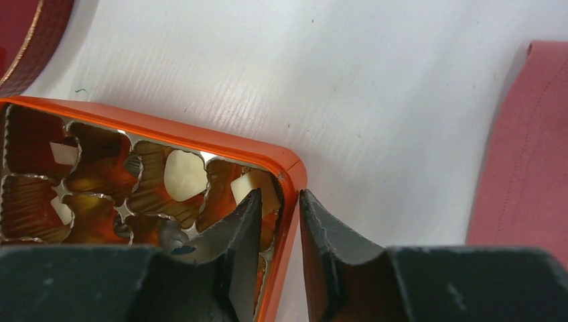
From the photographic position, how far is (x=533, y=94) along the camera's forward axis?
0.503 feet

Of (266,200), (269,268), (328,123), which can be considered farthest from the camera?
(328,123)

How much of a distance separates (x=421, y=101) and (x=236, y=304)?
6.15 inches

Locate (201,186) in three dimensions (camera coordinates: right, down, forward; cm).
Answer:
(-4.9, 1.5, 17.4)

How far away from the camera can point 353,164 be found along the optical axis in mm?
181

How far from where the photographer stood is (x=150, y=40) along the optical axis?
0.198 m

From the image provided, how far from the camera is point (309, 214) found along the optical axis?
0.107m

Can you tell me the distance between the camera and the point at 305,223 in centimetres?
9.7

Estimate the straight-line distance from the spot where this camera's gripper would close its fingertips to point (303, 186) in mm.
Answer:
23

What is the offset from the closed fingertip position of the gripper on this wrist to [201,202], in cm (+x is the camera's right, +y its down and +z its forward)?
(-4.8, 0.8, 2.8)

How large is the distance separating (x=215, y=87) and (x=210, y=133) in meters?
0.035

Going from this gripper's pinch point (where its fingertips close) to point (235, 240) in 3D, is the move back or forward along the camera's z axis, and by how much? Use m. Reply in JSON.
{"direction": "back", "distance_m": 0.068}

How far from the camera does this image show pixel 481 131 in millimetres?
165

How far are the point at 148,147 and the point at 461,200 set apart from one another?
0.185 metres

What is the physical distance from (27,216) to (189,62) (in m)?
0.150

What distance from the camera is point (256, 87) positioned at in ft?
0.614

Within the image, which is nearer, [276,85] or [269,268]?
[269,268]

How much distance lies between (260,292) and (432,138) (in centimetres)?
13.0

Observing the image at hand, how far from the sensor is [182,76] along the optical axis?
196 millimetres

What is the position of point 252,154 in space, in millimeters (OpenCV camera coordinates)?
(-15, -4, 141)

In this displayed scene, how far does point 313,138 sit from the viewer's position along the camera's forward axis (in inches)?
7.26

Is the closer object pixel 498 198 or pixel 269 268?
pixel 269 268

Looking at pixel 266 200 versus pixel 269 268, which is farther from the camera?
pixel 266 200

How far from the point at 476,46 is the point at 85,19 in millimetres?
256

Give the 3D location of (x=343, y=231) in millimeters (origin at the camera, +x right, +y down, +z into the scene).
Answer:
(19, 22, 90)

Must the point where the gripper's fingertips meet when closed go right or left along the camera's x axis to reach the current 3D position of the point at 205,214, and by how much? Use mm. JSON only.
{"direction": "left", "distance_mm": 41}

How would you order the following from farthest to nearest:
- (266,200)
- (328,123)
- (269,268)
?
1. (328,123)
2. (266,200)
3. (269,268)
